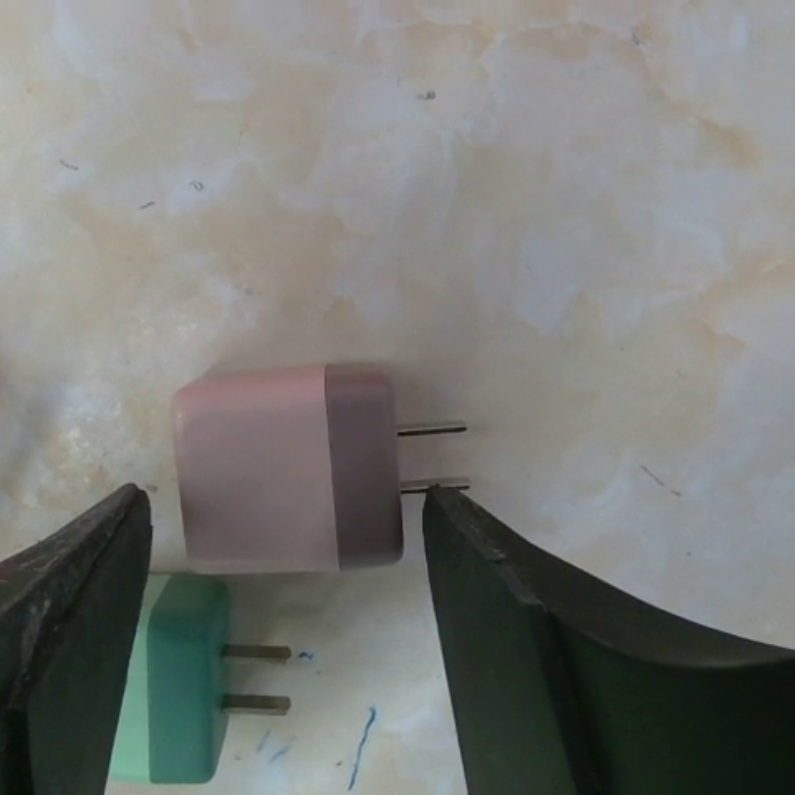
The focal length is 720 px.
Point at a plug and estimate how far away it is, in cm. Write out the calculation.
Position in the image: (292, 489)
Opposite edges: (316, 366), (327, 570)
Size in the image = √((327 − 316)² + (570 − 366)²) = 204 px
Physical size ≈ 4.2 cm
Depth = focal length × physical size ÷ size in the image = 720 × 4.2 ÷ 204 = 14.8 cm
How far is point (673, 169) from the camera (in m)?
0.16
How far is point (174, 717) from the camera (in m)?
0.15
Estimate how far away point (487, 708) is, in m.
0.10
